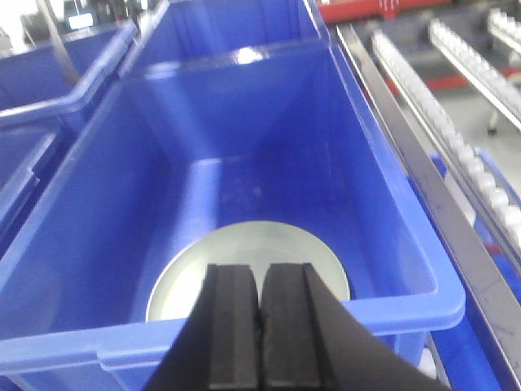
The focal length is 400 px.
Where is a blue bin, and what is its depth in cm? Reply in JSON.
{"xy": [189, 151], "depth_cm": 69.6}
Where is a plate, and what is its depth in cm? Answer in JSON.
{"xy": [257, 244], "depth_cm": 52.3}
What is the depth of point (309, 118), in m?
0.665
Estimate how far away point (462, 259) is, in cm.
42.0
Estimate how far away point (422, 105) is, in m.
0.710
